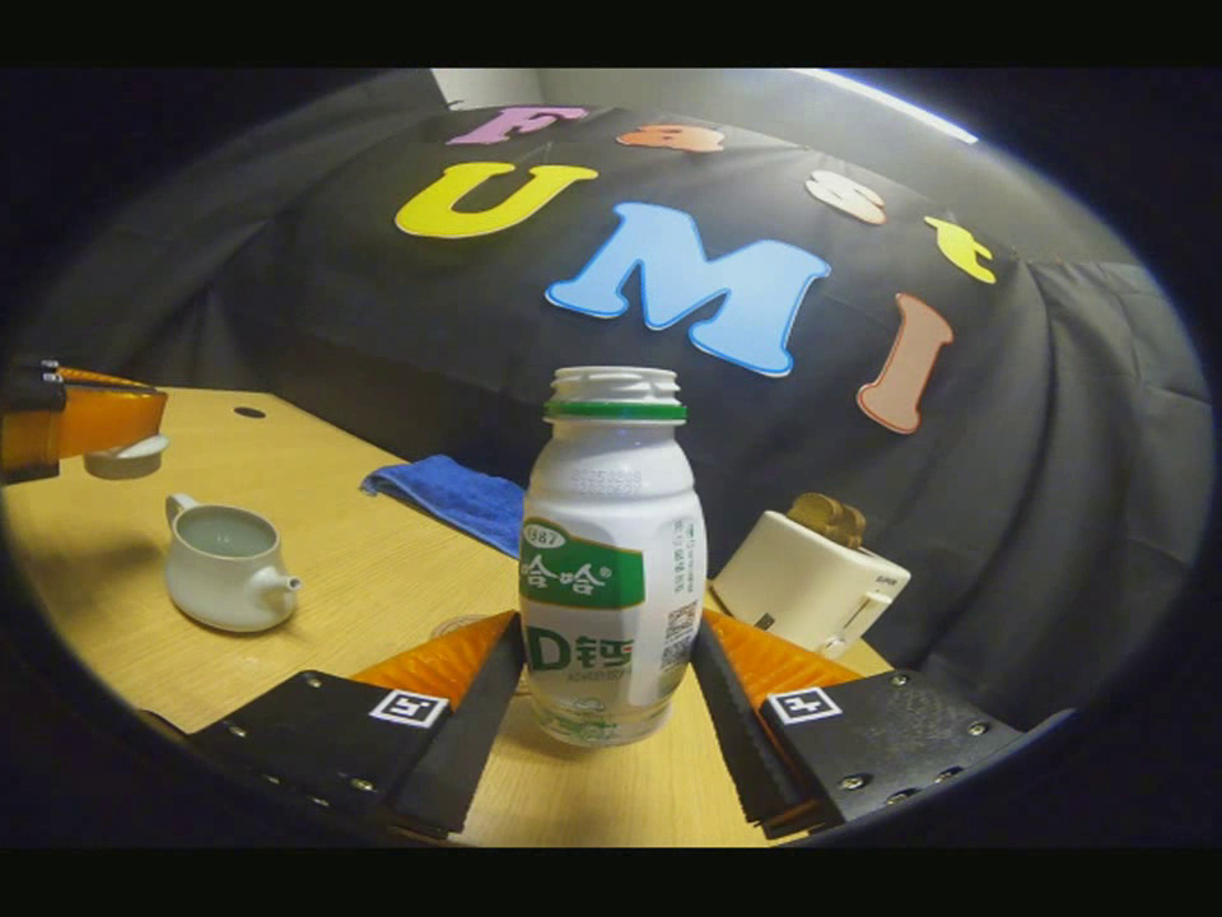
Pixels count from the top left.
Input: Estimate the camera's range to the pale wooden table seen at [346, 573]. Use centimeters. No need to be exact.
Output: About 23 cm from the camera.
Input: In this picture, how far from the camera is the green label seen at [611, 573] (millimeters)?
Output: The depth is 104 mm.
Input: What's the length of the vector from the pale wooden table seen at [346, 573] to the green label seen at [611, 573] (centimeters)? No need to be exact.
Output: I get 20 cm.
